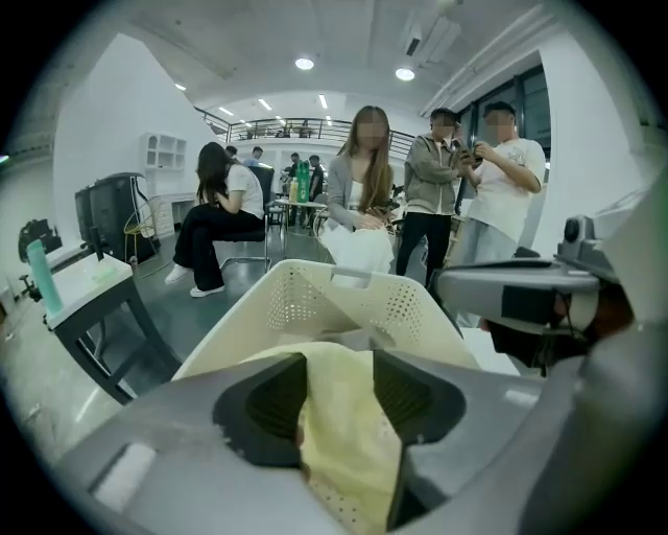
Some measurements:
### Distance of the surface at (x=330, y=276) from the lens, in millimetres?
276 mm

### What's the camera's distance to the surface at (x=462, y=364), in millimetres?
132 mm

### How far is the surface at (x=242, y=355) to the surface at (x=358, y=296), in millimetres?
207 mm

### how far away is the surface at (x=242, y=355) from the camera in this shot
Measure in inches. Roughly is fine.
6 in

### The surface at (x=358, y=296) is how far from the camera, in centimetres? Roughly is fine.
29 cm

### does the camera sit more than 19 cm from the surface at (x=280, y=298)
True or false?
true

